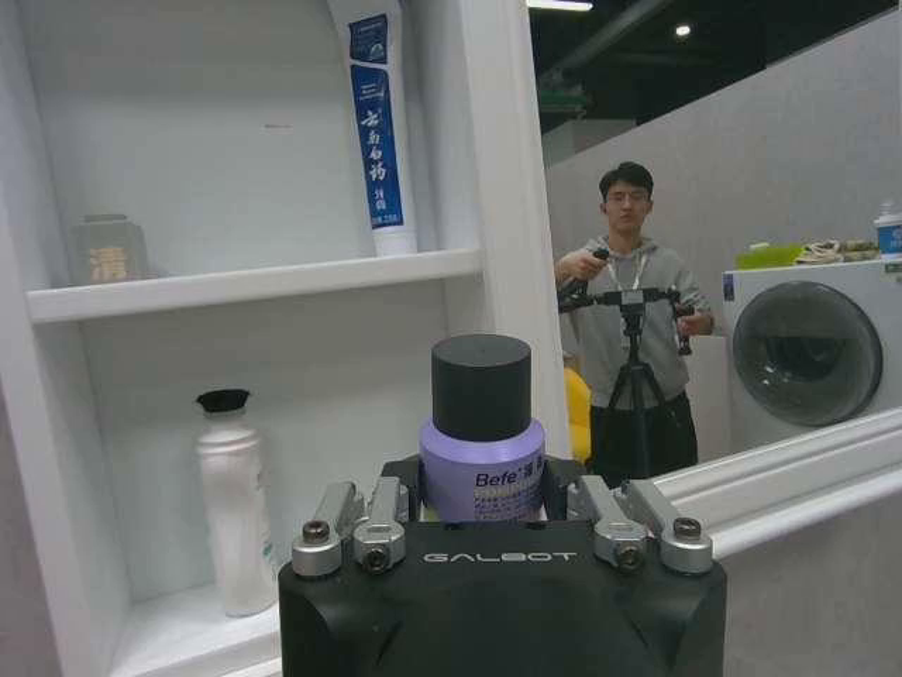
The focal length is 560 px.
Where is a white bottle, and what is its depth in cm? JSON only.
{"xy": [236, 505], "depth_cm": 34.5}
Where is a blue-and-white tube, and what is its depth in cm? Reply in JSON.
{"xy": [379, 122], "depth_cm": 40.0}
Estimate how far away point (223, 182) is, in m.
0.402
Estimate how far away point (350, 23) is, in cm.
39.8
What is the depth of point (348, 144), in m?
0.432
